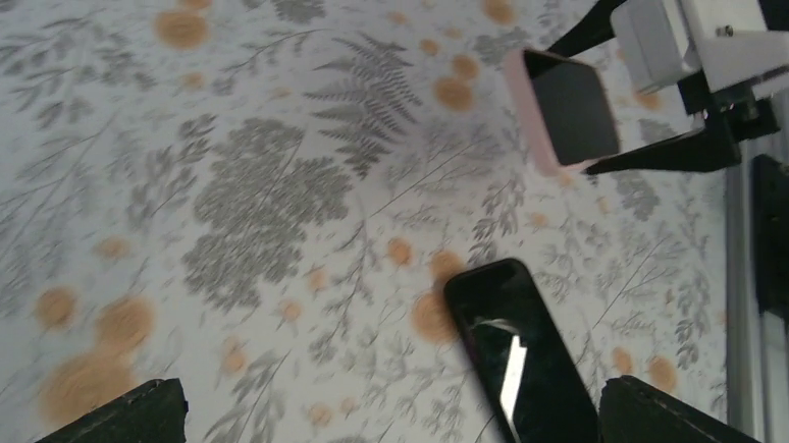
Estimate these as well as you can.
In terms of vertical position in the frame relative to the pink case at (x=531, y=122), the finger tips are further down.
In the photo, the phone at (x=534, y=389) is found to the right of the gripper.
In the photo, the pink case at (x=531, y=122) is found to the right of the gripper.
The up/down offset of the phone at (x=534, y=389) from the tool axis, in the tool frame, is 0.16m down.
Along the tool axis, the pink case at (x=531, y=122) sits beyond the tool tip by 0.19m.
